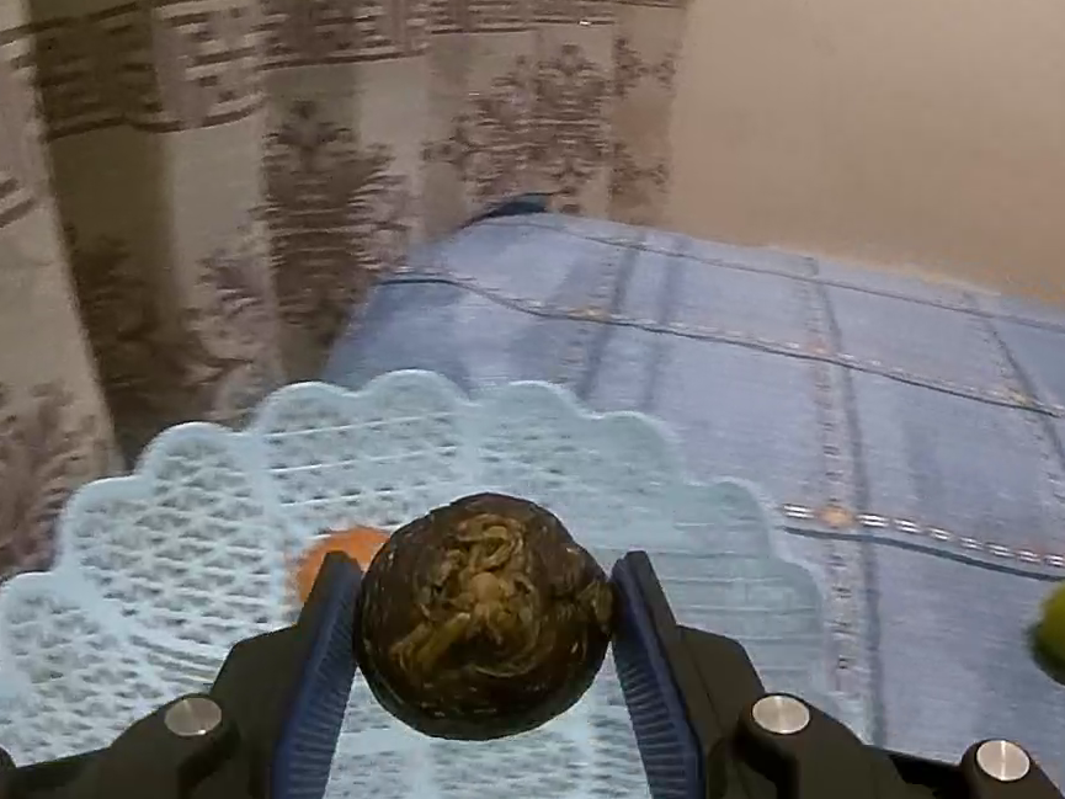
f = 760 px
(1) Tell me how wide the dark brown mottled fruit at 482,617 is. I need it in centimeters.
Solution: About 4 centimeters across.
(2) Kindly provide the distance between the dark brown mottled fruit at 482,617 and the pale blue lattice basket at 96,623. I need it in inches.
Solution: roughly 6 inches
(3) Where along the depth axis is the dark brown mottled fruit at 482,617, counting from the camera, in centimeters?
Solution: That's 10 centimeters.
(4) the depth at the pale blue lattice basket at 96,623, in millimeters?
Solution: I'd estimate 192 millimeters.
